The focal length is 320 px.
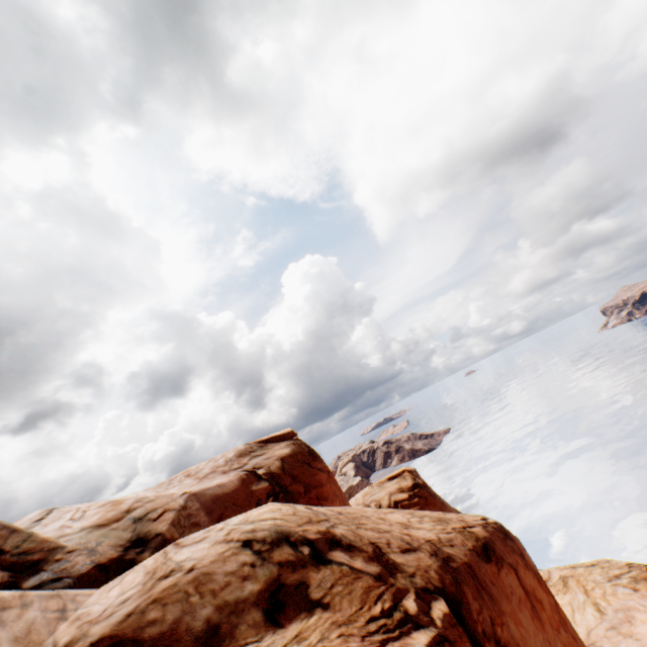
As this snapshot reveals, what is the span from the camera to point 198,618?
18.0 feet

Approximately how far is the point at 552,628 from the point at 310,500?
29.3 feet

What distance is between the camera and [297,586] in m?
6.27

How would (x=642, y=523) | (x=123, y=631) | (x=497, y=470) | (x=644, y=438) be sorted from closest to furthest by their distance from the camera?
(x=123, y=631), (x=642, y=523), (x=644, y=438), (x=497, y=470)

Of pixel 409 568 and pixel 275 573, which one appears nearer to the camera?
pixel 275 573

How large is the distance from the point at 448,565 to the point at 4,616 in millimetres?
8991

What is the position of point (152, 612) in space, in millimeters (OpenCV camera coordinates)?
(-2905, 4893, 5484)

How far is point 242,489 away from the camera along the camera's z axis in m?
13.0

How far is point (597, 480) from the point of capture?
169 ft

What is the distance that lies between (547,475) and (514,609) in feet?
222

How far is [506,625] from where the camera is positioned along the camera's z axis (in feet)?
25.0

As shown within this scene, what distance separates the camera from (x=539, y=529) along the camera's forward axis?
155 ft

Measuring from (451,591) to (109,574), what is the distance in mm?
8106

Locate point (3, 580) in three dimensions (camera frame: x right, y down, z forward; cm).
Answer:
(-685, 551, 693)

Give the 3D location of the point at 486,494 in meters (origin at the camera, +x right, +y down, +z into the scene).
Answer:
(33.12, 34.76, 65.62)

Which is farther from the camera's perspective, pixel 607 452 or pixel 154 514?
pixel 607 452

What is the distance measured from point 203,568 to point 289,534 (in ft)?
6.77

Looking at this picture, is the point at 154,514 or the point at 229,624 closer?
the point at 229,624

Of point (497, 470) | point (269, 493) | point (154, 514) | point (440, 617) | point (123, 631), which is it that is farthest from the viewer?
point (497, 470)

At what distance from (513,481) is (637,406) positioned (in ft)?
107

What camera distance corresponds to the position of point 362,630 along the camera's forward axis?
215 inches

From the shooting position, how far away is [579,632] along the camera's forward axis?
43.4 ft

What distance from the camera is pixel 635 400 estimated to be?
72.8 m
